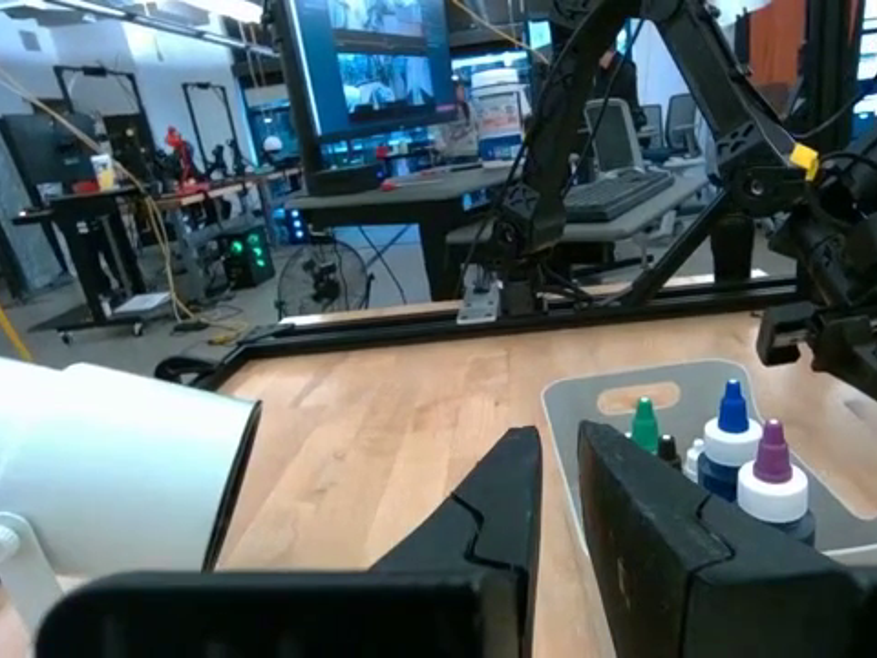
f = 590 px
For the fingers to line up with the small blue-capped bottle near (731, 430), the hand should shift 10.1 centimeters to the right.
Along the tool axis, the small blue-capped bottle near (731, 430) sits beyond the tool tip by 15.3 centimeters.
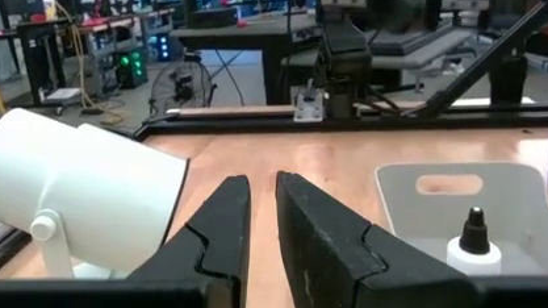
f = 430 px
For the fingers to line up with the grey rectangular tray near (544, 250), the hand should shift 26.3 centimeters to the right.
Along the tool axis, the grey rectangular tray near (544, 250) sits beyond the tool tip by 19.7 centimeters.
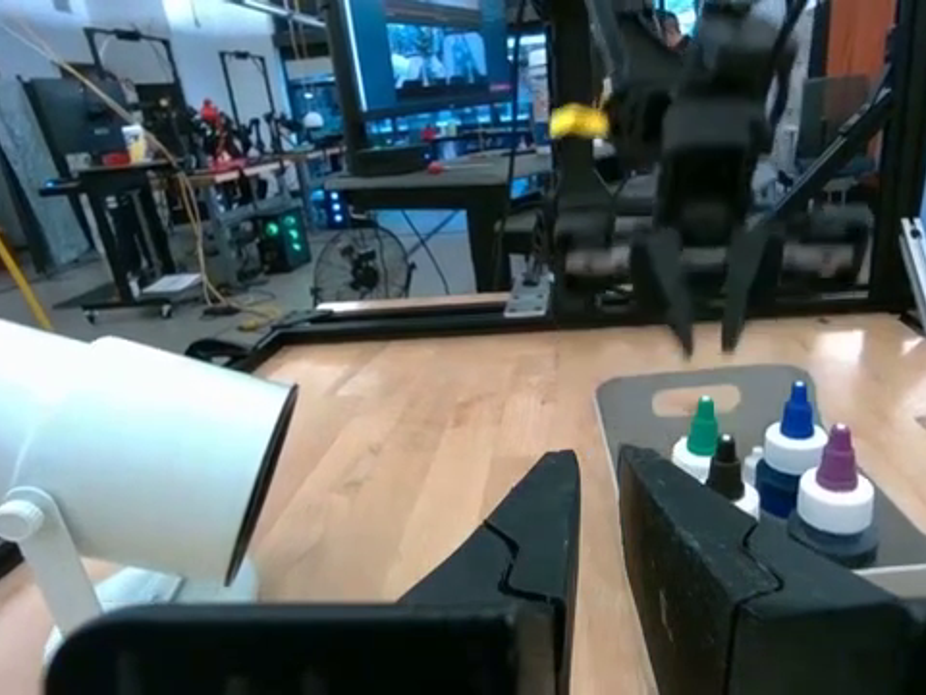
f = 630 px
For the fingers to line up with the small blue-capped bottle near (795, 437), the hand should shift 10.6 centimeters to the right.
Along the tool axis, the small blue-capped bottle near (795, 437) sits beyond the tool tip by 15.2 centimeters.
